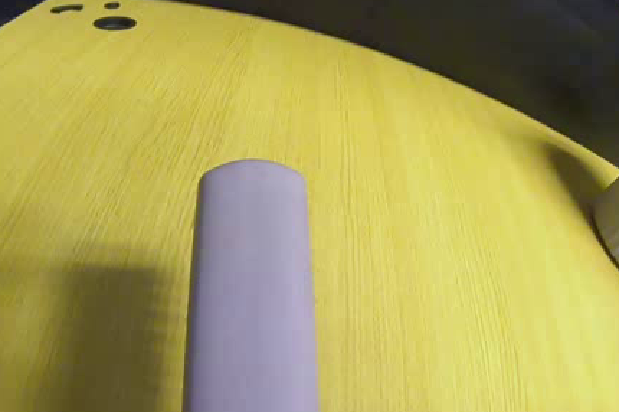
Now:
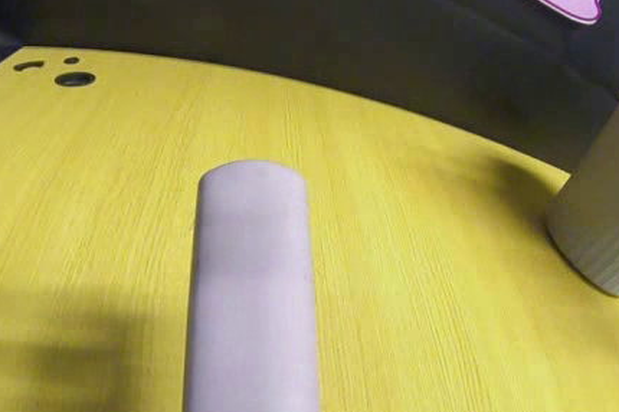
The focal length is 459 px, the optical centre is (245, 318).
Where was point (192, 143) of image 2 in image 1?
[234, 95]
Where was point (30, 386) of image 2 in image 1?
[40, 346]
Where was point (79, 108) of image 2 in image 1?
[116, 53]
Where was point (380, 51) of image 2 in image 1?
[439, 20]
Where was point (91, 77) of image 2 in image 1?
[132, 21]
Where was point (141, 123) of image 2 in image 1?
[183, 71]
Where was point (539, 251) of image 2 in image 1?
[585, 245]
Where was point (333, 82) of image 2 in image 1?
[386, 48]
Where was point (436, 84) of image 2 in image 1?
[493, 60]
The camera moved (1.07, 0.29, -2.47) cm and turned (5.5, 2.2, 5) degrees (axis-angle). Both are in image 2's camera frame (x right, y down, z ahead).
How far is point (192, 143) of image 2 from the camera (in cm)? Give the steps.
In image 1: (234, 95)
Lens distortion: too large to triangulate
Depth by eye ≈ 41.9 cm
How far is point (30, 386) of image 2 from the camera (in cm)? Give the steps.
In image 1: (40, 346)
Lens distortion: too large to triangulate
Depth by eye ≈ 23.6 cm
